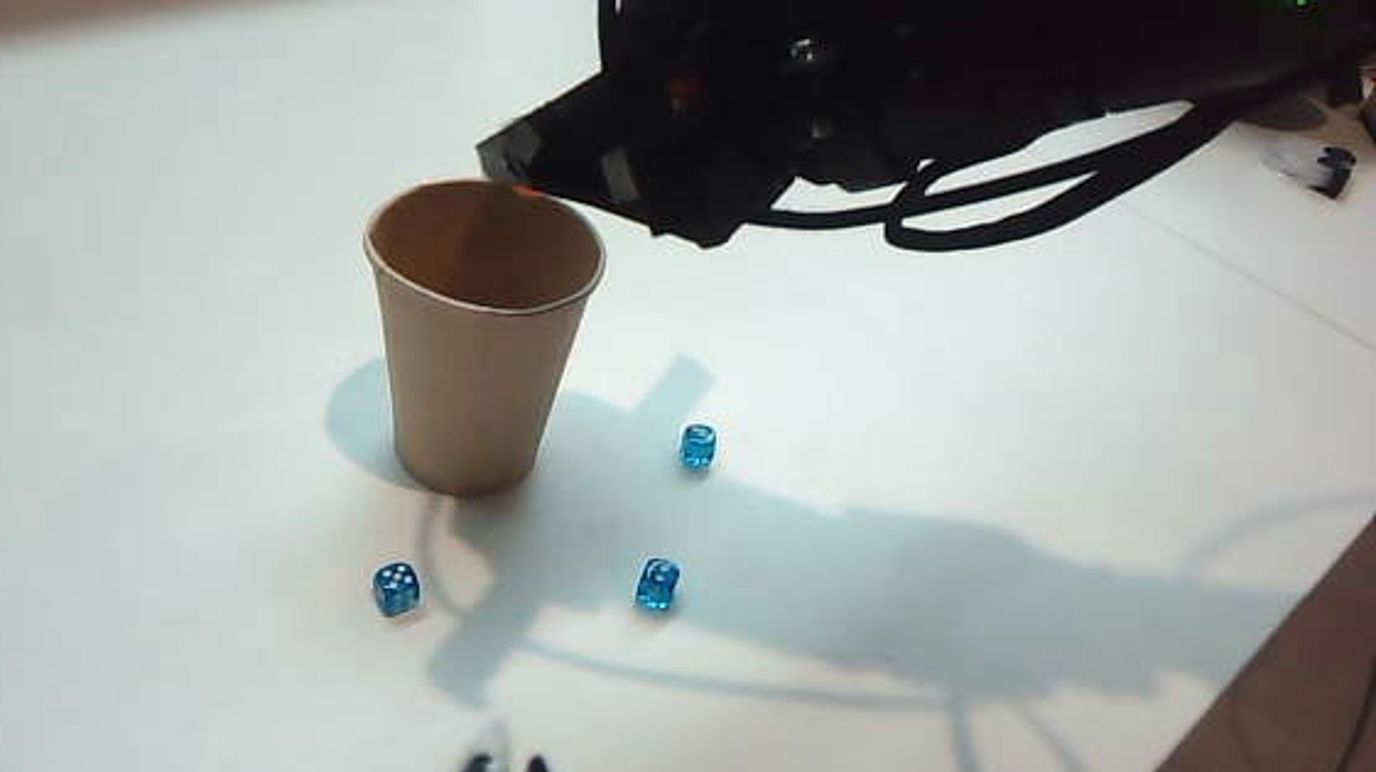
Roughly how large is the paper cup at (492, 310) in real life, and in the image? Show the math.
Physical span ≈ 10.7 cm
Edge pixels: (472, 180), (519, 480)
Apparent span = √((519 - 472)² + (480 - 180)²) = 304 px
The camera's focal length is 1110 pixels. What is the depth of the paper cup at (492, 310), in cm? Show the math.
Depth = focal length × physical span / apparent span = 1110 × 10.7 / 304 = 39.1 cm
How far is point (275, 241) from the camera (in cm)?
48.4
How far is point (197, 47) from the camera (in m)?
0.60
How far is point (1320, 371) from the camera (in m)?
0.54
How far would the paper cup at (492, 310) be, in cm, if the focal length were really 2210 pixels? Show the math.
Depth = focal length × physical span / apparent span = 2210 × 10.7 / 304 = 77.8 cm
